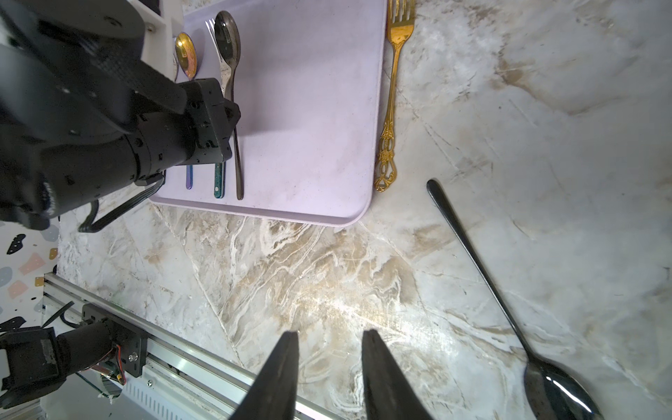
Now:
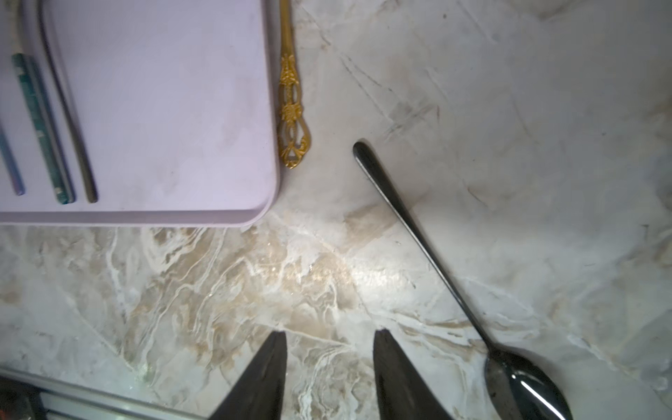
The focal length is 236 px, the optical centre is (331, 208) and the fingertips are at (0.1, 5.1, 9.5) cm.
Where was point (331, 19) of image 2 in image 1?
[421, 103]
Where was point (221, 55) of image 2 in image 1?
[344, 118]
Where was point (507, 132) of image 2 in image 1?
[545, 185]
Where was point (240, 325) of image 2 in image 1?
[319, 305]
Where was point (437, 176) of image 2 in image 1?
[489, 210]
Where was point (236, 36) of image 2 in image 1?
[356, 108]
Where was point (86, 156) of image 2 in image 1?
[242, 169]
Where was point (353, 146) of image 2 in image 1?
[427, 182]
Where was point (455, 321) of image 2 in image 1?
[499, 327]
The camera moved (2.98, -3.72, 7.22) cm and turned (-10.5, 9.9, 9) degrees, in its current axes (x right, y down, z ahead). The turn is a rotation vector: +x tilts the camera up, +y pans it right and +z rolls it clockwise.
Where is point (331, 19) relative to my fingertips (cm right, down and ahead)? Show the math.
Same point in image 1: (421, 103)
Lens distortion: small, but non-square pixels can throw off triangulation
Estimated depth ≈ 14.3 cm
Right of the camera ≈ 0.0 cm
Down from the camera ≈ -10.7 cm
From the fingertips = (right, down, depth) - fingertips = (0.0, -10.7, 14.3) - (0.1, 5.1, 9.5) = (-0.1, -15.8, 4.8) cm
Between the fingers? no
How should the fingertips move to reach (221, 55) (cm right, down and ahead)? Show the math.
Same point in image 1: (344, 118)
Lens distortion: small
Without the rotation = (344, 118) rotated by (10.5, -9.9, -9) degrees = (283, 65)
Shift in x = 283 - 221 = 62 px
Pixels from centre = 283 - 331 = -48 px
Depth = (focal length × move right - pixels from centre × move ahead) / shift = (236 × 2.98 - (-48) × 7.22) / 62 = (703.28 - (-346.56)) / 62 = 1049.84 / 62 = 16.9 cm
Right of the camera ≈ -7.9 cm
Down from the camera ≈ -10.2 cm
From the fingertips = (right, down, depth) - fingertips = (-7.9, -10.2, 16.9) - (0.1, 5.1, 9.5) = (-8.0, -15.3, 7.4) cm
Between the fingers? no
